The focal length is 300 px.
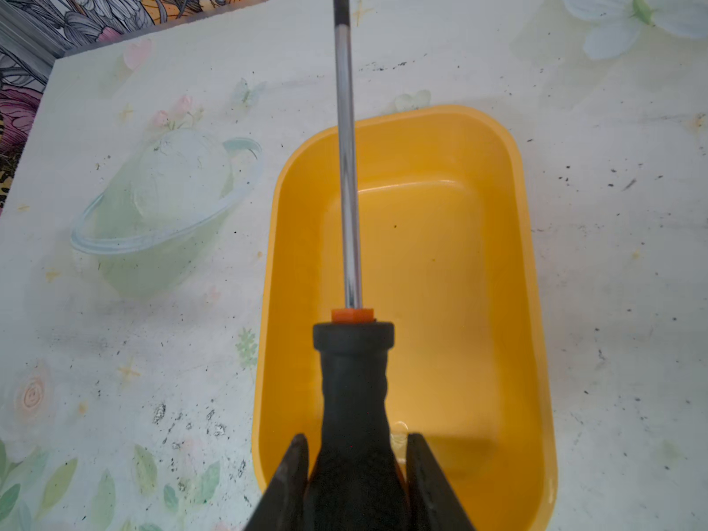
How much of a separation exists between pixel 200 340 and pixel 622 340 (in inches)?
13.33

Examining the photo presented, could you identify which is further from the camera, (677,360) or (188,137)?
(188,137)

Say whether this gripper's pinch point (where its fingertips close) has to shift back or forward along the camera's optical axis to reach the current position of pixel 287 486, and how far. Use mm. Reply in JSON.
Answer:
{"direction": "back", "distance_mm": 23}

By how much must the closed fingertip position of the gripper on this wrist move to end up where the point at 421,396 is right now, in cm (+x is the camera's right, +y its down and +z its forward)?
(4.9, 3.7, 12.4)

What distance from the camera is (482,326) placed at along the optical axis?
214 millimetres

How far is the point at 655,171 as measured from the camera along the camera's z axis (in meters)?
0.21

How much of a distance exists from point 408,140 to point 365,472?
0.662 feet

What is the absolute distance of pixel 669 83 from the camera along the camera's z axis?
0.731ft

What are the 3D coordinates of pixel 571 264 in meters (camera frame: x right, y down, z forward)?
(0.155, 0.000, 0.209)

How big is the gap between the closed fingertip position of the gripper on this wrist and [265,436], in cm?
11.6

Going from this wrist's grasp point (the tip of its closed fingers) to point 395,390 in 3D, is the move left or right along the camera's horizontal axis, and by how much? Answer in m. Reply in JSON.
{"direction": "right", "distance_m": 0.031}

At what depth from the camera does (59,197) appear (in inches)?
16.19

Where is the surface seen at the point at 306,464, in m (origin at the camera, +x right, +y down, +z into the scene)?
(-0.013, 0.053, 0.083)

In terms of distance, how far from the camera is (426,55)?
29.3 cm

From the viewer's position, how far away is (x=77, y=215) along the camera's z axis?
39.0cm

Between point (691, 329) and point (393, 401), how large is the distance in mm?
195

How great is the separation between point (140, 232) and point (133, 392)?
0.16m

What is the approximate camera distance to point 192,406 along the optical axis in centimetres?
27.2

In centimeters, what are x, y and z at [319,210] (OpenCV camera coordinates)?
(-3.0, -4.4, 26.6)

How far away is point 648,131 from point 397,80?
0.20m

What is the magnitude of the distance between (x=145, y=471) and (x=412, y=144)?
1.156ft

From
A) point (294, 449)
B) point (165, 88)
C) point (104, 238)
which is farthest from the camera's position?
point (165, 88)

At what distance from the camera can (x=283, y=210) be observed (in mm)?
222

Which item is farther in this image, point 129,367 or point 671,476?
point 129,367

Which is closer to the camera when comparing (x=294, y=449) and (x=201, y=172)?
(x=294, y=449)

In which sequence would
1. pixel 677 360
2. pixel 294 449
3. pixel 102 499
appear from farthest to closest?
pixel 102 499, pixel 677 360, pixel 294 449

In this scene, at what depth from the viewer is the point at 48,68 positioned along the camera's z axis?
1.784 feet
